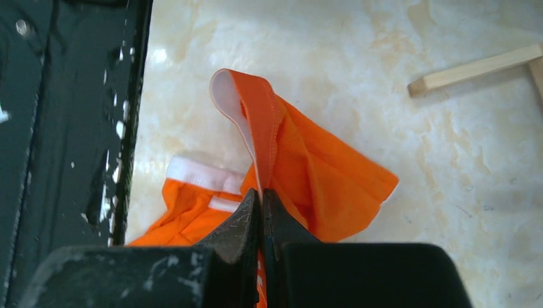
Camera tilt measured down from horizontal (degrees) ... 80 degrees
